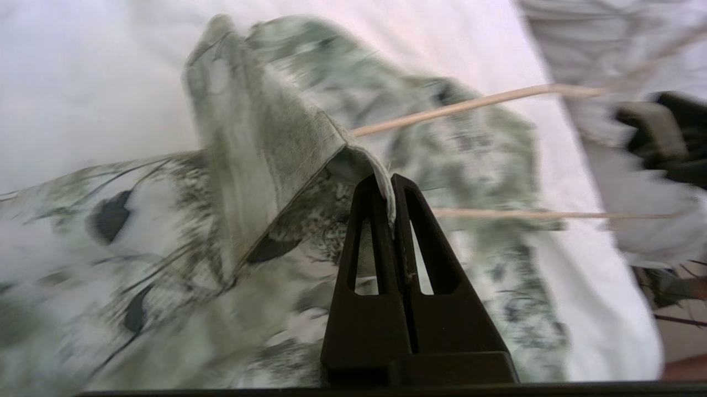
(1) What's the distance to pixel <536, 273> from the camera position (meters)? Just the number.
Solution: 0.398
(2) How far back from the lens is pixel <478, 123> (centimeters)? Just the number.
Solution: 42.0
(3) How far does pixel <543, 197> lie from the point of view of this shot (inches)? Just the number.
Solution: 17.2
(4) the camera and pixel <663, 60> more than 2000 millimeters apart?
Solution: No.
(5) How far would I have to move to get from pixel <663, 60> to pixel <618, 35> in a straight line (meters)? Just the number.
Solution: 0.119
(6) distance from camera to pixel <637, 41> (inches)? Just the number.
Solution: 33.8
